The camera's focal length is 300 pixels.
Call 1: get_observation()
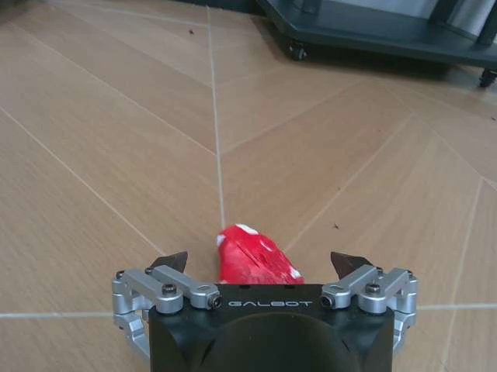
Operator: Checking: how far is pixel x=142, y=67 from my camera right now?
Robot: Depth: 21.5 in.
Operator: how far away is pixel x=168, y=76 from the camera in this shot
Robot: Estimated at 21.1 in.
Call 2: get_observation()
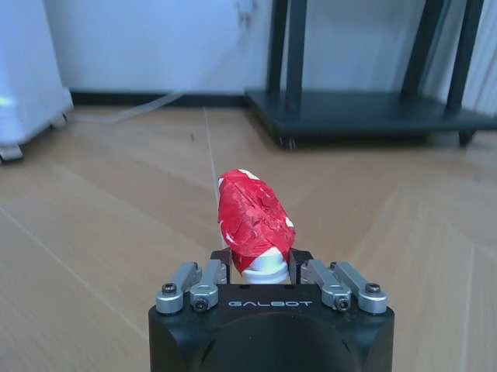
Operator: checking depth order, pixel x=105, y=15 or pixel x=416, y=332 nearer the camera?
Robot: Pixel x=416, y=332 is the nearer one.
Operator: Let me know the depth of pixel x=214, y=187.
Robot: Roughly 24.0 in.
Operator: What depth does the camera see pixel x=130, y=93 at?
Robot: Approximately 42.0 in.
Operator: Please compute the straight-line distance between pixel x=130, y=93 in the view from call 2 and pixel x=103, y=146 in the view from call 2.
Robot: Best guess: 14.8 in.
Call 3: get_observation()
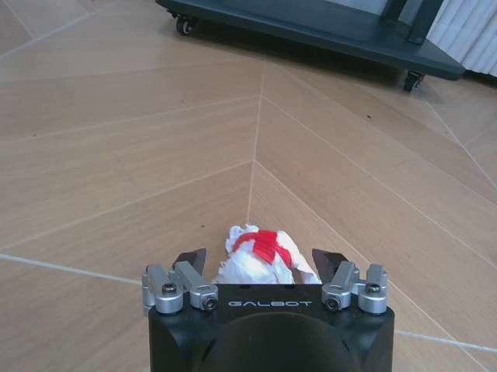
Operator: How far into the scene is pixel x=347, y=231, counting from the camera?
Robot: I'd say 12.3 in.
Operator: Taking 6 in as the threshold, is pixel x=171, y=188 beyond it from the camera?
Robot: yes
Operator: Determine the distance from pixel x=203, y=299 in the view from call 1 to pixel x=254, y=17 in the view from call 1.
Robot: Somewhere around 41.2 in.
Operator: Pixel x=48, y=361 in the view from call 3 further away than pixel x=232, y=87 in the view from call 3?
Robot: no
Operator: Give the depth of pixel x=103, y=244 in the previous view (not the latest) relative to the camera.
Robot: I'd estimate 17.6 in.
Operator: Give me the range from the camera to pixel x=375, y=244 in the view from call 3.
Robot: Roughly 12.1 in.
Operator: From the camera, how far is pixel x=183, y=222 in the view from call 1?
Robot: Approximately 11.6 in.
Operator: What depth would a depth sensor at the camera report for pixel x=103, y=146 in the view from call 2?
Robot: I'd estimate 30.4 in.
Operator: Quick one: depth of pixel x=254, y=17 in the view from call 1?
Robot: 38.6 in or so.
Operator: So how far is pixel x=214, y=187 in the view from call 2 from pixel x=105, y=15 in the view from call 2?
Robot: Somewhere around 29.5 in.
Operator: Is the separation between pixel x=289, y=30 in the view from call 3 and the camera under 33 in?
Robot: yes
